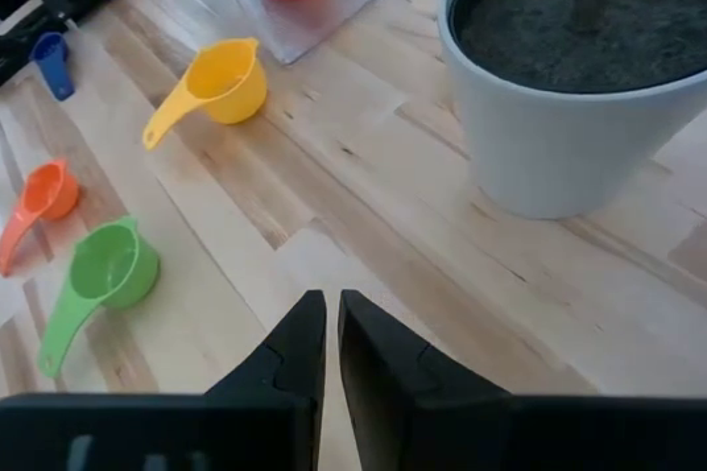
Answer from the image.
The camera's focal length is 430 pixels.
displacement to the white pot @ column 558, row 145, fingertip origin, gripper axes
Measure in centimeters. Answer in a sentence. Head 11.6 cm right, 2.4 cm up and 11.1 cm forward.
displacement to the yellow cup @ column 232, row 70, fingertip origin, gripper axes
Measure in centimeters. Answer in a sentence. Head 7.2 cm left, 5.9 cm up and 37.0 cm forward.
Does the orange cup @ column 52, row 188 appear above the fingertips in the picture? Yes.
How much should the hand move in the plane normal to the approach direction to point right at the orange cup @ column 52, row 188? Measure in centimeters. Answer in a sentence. To line the gripper up with the orange cup @ column 52, row 188 in its own frame, it should move 26.7 cm left and 5.7 cm down.
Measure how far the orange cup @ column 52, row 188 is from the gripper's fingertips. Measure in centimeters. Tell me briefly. About 44.0 cm straight-line.
